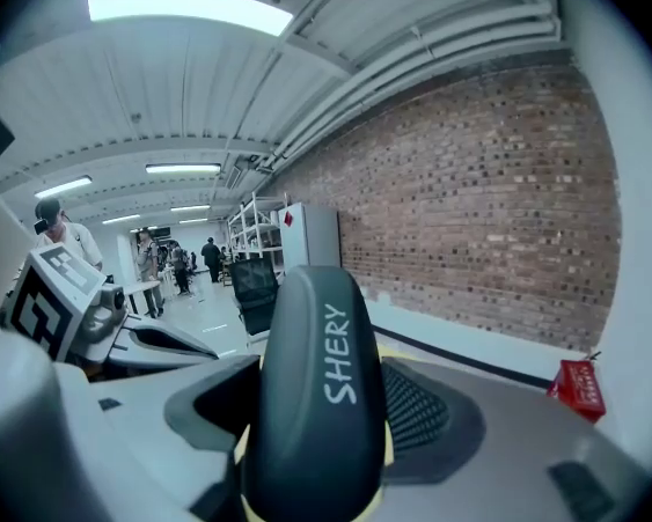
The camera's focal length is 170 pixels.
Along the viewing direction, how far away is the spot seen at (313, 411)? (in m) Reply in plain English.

Roughly 0.06 m from the viewpoint.

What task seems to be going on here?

No clear task can be seen, as nothing is plainly being gripped or moved.

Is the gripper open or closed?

I can't tell, because only one dark, rounded finger-like part is plainly in view.

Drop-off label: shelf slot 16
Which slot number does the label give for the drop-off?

Slot 16

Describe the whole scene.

This is a wide, fisheye view of a bright indoor workspace with a brick wall on the right and strip lights on a white ceiling. A dark rounded part with white lettering fills the lower middle, and a person at the left stands behind a device with a black-and-white pattern. More people, white shelves and a dark chair are further back, and a red object sits at the right edge.

